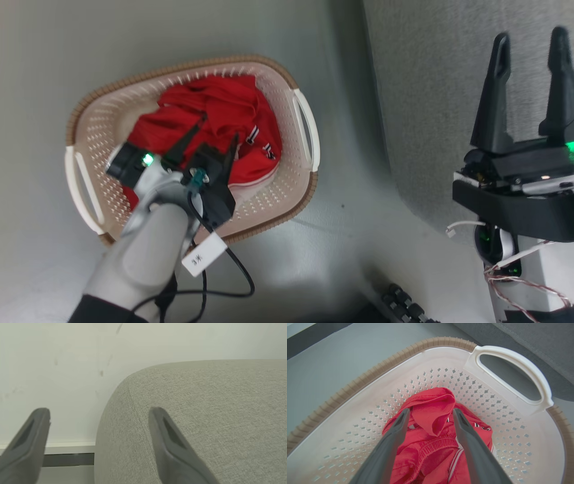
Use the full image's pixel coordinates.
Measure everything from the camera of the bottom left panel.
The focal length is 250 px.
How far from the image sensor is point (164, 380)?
1.026 feet

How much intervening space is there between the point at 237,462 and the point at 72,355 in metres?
0.371

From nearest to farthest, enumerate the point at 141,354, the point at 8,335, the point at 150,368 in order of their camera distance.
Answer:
the point at 150,368 → the point at 8,335 → the point at 141,354

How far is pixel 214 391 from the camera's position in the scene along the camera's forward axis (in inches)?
11.06

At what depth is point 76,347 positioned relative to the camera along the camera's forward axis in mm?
463

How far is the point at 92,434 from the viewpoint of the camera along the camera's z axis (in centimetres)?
56.3

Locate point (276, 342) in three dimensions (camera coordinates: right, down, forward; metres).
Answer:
(0.274, -0.126, 0.553)

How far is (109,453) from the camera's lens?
11.45 inches

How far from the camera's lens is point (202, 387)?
0.946 ft

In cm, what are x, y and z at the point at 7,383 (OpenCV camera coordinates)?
(-27.3, -4.2, 46.3)

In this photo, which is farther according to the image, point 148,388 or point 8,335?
point 8,335

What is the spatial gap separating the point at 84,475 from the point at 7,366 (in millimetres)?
304

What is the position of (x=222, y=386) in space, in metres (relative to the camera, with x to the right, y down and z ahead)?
(0.087, -0.019, 0.291)

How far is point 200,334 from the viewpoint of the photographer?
0.506 metres

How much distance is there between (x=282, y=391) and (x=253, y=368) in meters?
0.074

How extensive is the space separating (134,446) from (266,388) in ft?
0.514

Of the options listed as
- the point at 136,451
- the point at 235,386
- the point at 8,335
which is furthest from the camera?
the point at 8,335

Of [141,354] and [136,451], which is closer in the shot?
[136,451]

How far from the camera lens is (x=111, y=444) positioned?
0.960 ft

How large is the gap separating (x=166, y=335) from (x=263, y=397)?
0.880ft

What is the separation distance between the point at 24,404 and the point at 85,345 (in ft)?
0.597

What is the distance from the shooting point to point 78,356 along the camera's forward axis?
1.545 feet
